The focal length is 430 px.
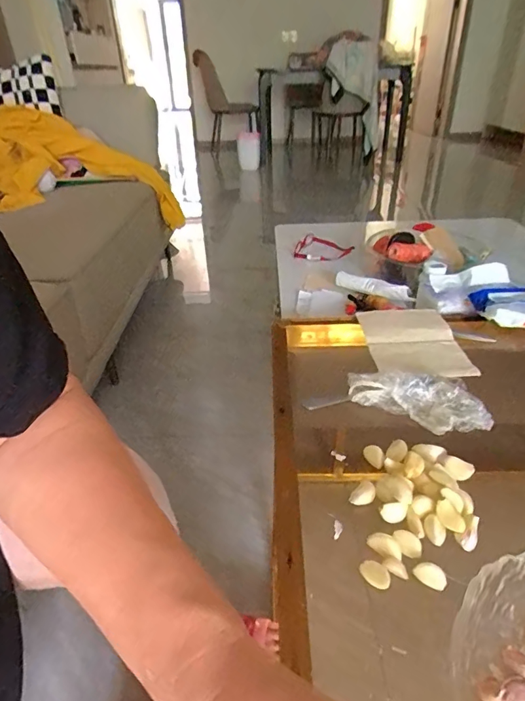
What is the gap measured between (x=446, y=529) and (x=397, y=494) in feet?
0.15

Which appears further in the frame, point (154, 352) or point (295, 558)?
point (154, 352)

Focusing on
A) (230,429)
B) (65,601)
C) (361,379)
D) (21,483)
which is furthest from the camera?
(230,429)

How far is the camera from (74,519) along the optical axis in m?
0.24

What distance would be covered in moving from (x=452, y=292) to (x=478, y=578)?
1.815 ft

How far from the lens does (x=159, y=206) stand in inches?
63.13

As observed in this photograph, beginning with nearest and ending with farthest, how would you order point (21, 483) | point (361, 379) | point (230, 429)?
point (21, 483) < point (361, 379) < point (230, 429)

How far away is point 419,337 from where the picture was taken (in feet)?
2.05

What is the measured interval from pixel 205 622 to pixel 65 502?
10.7 centimetres

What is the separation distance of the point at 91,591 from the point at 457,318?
63.2 cm

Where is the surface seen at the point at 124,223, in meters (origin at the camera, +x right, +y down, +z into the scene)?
(-0.512, -0.470, 1.605)

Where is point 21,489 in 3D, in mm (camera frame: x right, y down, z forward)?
(-144, 83, 260)

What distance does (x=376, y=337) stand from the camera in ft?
2.05

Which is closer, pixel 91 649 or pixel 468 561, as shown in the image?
pixel 468 561

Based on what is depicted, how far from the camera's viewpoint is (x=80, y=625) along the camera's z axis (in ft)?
2.28

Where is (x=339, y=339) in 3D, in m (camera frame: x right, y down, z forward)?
(0.121, -0.017, 0.685)

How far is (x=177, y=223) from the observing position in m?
1.65

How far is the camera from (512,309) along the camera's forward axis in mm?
640

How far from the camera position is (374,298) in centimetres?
81.4

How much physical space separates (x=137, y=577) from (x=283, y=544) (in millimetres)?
180

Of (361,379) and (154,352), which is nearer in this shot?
(361,379)

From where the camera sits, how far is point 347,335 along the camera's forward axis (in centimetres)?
67.7

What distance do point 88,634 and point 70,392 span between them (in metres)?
0.59
